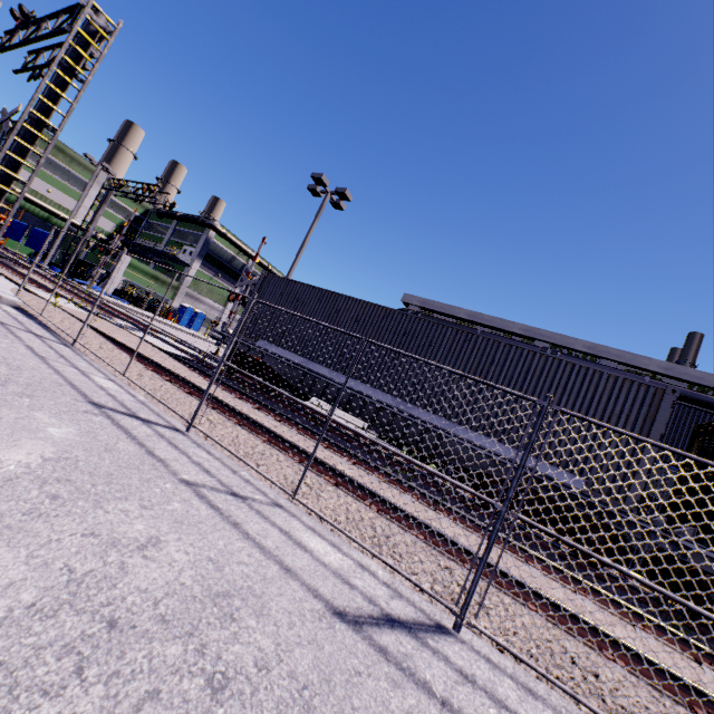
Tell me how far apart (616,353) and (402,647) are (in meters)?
25.5

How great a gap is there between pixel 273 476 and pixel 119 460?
1.84 metres

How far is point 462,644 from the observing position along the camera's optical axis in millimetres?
3006

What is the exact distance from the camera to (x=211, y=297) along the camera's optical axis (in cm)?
5247

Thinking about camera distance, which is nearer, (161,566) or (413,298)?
(161,566)

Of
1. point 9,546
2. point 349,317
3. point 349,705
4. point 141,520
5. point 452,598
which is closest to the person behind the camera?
point 349,705

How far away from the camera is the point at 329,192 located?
17453 mm

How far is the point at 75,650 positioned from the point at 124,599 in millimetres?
303

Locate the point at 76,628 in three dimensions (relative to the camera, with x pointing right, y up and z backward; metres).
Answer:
(-1.42, -1.38, -1.81)

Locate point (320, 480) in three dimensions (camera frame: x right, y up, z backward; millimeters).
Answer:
(-525, -1786, -5172)

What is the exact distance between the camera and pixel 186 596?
85.7 inches

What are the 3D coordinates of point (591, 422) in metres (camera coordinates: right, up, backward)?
(2.07, -0.57, -3.14)

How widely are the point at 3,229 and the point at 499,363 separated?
1476 cm

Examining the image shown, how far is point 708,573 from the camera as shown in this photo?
21.0 feet

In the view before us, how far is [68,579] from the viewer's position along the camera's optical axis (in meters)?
2.04

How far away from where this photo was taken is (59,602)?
6.25 feet

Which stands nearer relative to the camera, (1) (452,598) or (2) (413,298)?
(1) (452,598)

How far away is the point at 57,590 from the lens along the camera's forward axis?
1.96m

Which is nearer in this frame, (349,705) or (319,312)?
(349,705)

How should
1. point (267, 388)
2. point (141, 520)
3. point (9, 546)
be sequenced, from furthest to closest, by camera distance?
point (267, 388) → point (141, 520) → point (9, 546)

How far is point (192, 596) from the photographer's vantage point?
2197 mm

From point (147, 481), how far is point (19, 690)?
6.22 feet

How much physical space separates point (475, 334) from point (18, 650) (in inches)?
361
